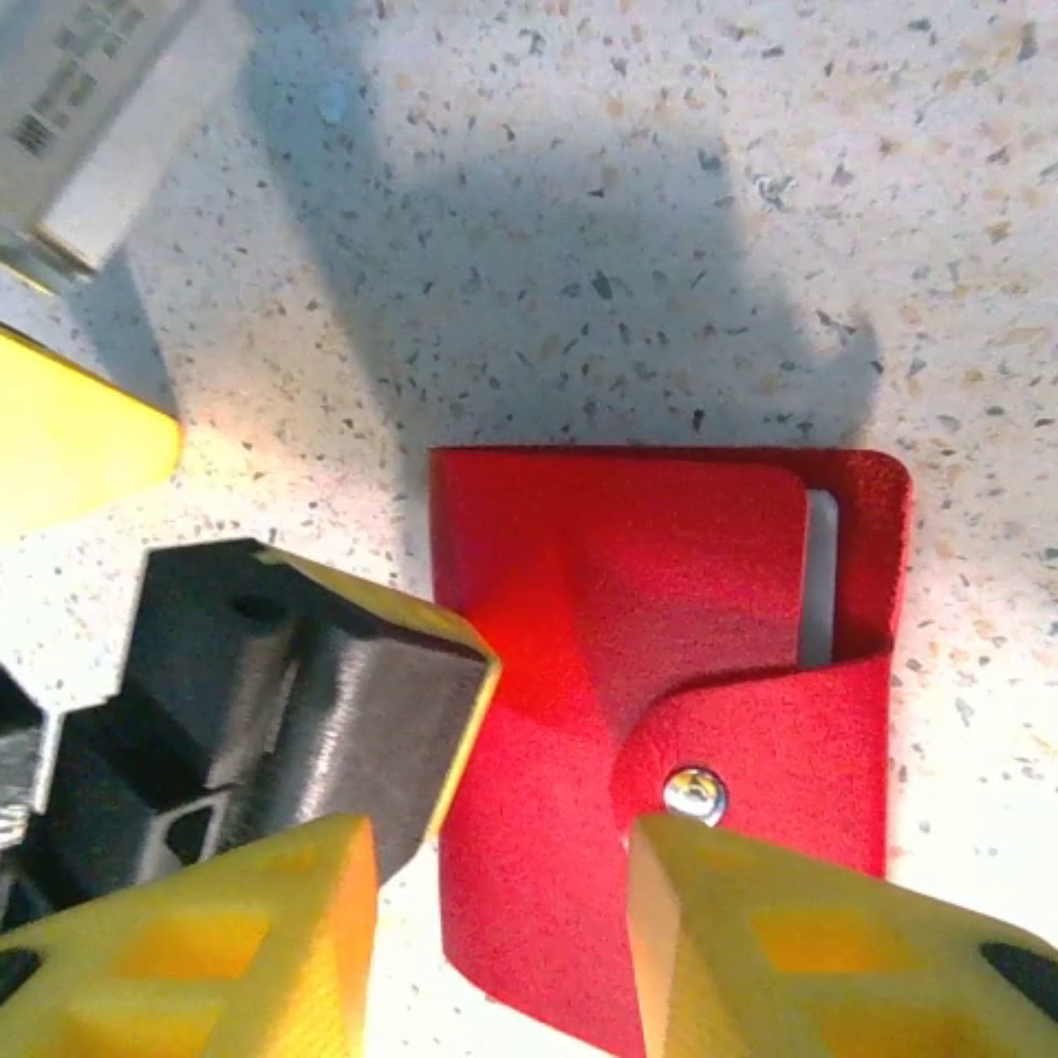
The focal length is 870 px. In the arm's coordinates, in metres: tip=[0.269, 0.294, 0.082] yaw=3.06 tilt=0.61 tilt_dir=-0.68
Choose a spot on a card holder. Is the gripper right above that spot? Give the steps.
Card holder: pixel (662, 640)
Spot straight below the gripper: (668, 711)
Offset right in the picture ≈ -0.001 m
Offset up in the picture ≈ 0.012 m
Picture right, in the arm's axes = (cos(yaw), sin(yaw)) = (cos(3.06), sin(3.06)) = (-0.997, 0.082)
Picture up, in the arm's axes = (-sin(yaw), cos(yaw)) = (-0.082, -0.997)
Move = offset right · picture right + offset up · picture up = -0.001 · (-0.997, 0.082) + 0.012 · (-0.082, -0.997) = (0.000, -0.012) m
New position = tip + move = (0.269, 0.294) + (0.000, -0.012) = (0.269, 0.282) m
Length of the move = √(0.000² + (-0.012)²) = 0.012 m
Lined up (within 0.02 m)? 0.012 < 0.02, so yes
